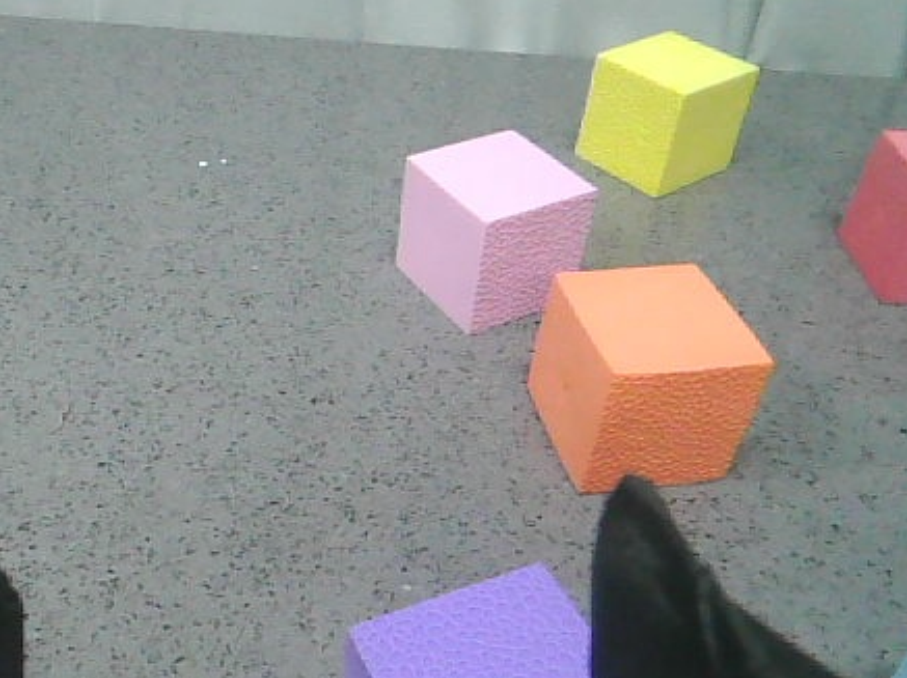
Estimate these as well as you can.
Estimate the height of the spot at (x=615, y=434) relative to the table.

Roughly 3.2 cm.

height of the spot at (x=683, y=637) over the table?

Roughly 20.3 cm.

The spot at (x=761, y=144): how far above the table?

Roughly 0.0 cm.

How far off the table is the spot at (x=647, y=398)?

Roughly 4.9 cm.

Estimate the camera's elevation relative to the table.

Roughly 28.0 cm.

